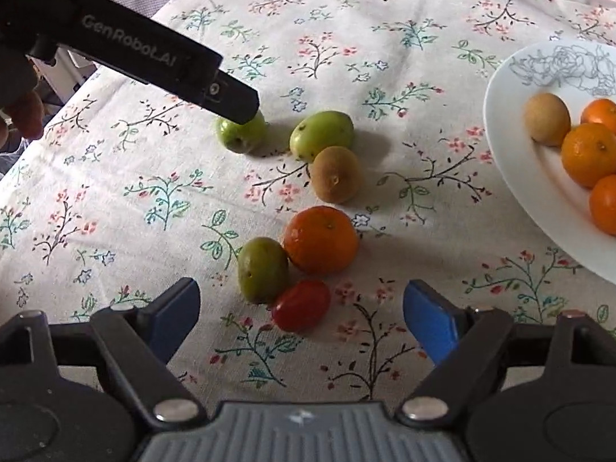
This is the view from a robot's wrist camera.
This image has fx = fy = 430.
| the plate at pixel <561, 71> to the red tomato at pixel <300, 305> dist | 0.234m |
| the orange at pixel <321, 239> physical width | 0.033m |
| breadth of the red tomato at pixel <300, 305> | 0.028m |
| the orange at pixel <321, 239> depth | 0.184m |
